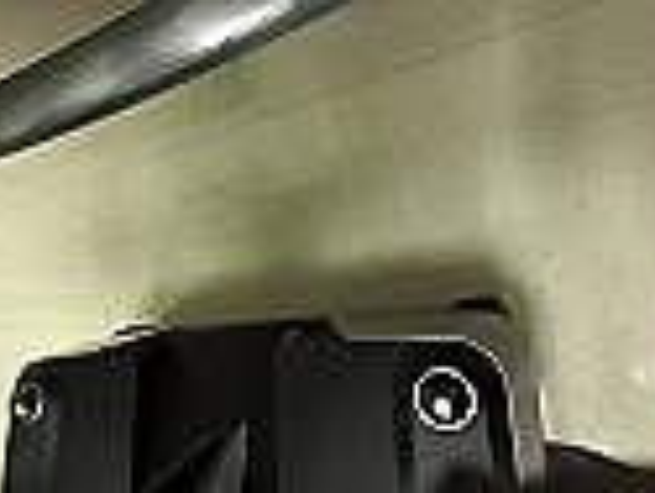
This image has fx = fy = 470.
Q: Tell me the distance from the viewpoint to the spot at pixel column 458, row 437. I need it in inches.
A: Approximately 16.1 inches.
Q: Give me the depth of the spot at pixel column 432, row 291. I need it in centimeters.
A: That's 72.3 centimeters.
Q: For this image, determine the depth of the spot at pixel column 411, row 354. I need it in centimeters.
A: Close to 43.8 centimeters.
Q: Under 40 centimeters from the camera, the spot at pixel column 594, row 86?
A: no
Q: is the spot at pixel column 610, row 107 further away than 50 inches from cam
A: no
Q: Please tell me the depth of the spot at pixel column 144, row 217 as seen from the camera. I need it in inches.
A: Its depth is about 37.4 inches.
